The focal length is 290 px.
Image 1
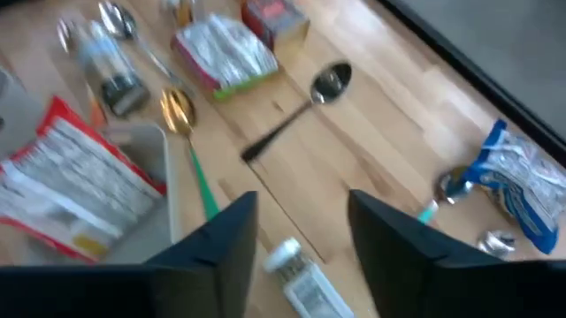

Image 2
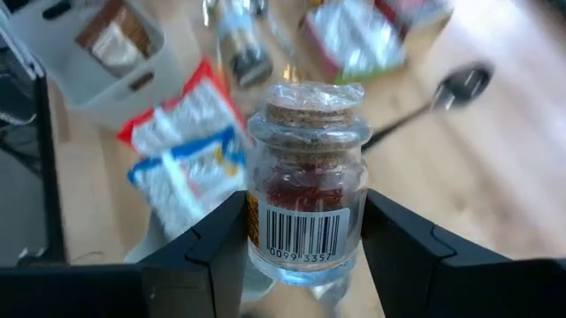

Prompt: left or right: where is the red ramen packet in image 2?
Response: left

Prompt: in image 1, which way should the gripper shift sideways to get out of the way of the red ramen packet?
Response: right

